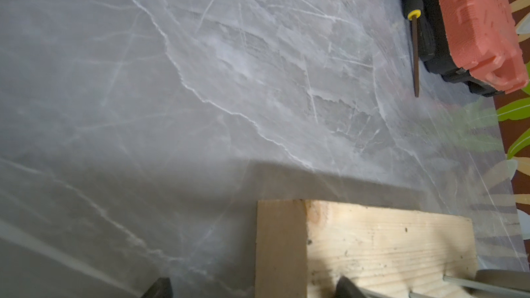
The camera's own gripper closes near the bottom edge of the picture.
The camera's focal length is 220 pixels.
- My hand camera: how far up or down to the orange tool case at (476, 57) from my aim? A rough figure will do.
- up by 8 centimetres
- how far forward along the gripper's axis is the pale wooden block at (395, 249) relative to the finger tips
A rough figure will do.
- ~3 centimetres
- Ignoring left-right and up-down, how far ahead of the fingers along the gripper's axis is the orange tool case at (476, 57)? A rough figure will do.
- ~23 centimetres
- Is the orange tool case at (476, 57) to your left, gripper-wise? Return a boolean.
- false
